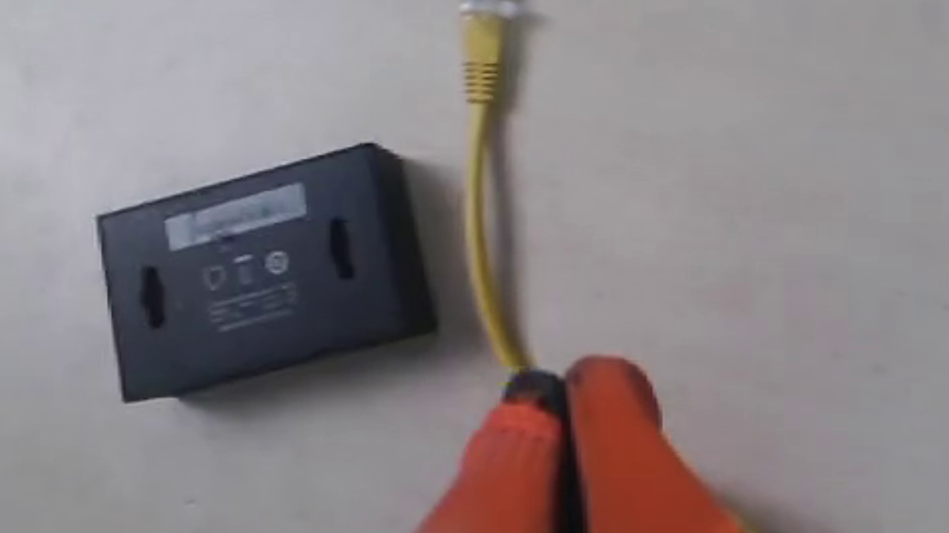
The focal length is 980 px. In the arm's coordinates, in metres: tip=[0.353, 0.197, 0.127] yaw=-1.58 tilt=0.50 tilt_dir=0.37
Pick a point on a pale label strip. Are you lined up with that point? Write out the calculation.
Pale label strip: pixel (235, 213)
Going straight down, the gripper lands at: (661, 368)
Error right in the picture ≈ -0.113 m
Error up in the picture ≈ 0.040 m
Picture right, in the arm's axes = (cos(yaw), sin(yaw)) = (cos(-1.58), sin(-1.58)) = (-0.009, -1.000)
Picture up, in the arm's axes = (-sin(yaw), cos(yaw)) = (1.000, -0.009)
Move = error right × picture right + error up × picture up = -0.113 × (-0.009, -1.000) + 0.040 × (1.000, -0.009) = (0.041, 0.113) m
New position = tip + move = (0.353, 0.197) + (0.041, 0.113) = (0.394, 0.310) m
Length of the move = √(0.041² + 0.113²) = 0.120 m
Lined up (within 0.02 m)? 0.120 ≥ 0.02, so no
